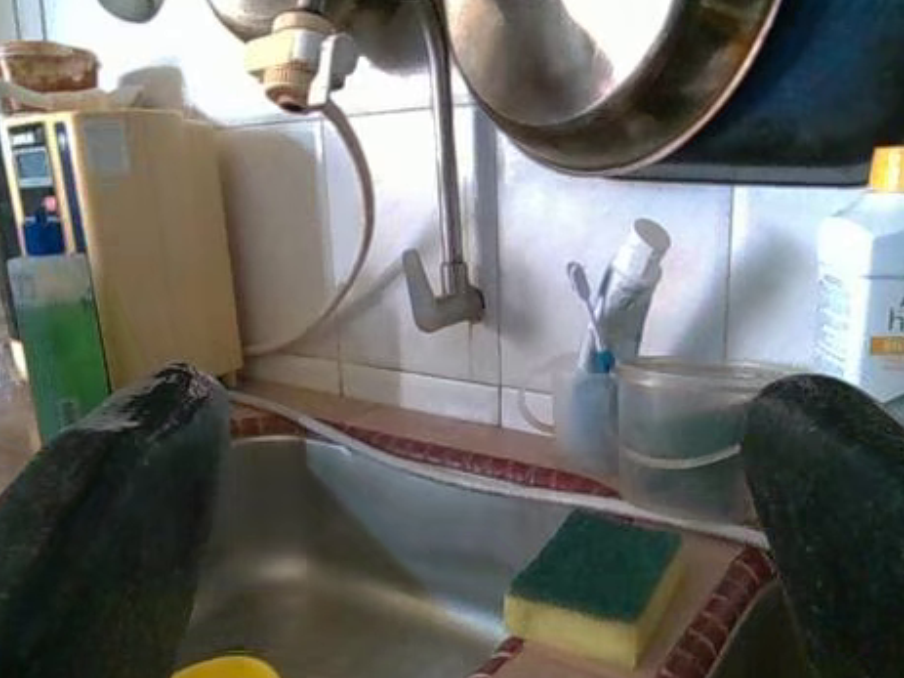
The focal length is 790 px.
Determine whether the green sponge at 594,594 is narrower than 5 centimeters. (Y/N) -> N
